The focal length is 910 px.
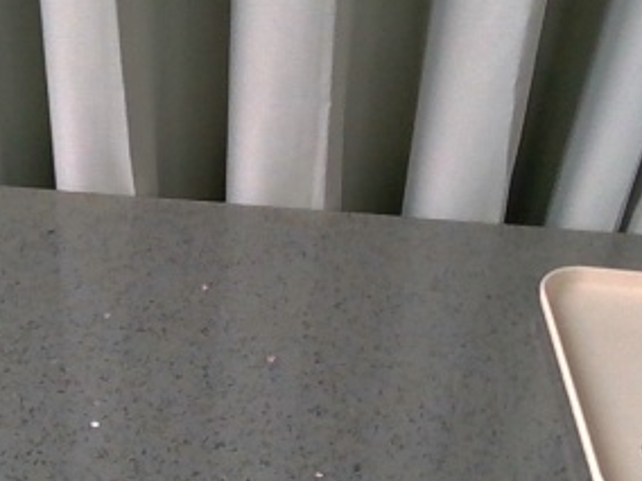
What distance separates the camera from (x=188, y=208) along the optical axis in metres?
0.660

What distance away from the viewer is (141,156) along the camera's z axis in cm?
65.8

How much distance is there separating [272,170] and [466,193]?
0.141 metres

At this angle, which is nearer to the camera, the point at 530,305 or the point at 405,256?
the point at 530,305

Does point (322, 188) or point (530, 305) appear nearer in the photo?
point (530, 305)

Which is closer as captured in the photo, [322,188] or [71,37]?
[71,37]

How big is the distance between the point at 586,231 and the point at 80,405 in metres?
0.397

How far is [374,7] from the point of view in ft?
2.022

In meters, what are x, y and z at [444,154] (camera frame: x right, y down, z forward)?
(0.085, -0.061, 0.660)

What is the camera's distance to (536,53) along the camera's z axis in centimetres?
61.8

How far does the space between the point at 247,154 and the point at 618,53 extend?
9.99 inches

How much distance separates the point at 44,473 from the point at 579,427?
264 millimetres

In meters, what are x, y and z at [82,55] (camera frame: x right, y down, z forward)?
(-0.163, -0.127, 0.606)

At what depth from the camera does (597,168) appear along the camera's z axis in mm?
654

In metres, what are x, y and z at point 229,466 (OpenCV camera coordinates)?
(-0.044, 0.109, 0.432)

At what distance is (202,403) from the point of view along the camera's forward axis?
1.547 ft

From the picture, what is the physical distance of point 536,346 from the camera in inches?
21.41

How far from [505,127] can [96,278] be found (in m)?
0.297

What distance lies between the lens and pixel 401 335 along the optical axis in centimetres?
54.3

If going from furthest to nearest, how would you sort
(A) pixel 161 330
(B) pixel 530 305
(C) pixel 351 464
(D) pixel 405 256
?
(D) pixel 405 256 > (B) pixel 530 305 > (A) pixel 161 330 > (C) pixel 351 464

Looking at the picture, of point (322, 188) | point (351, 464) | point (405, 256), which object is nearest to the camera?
point (351, 464)

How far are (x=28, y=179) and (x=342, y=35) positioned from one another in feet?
0.928

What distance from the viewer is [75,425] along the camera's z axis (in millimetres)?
446
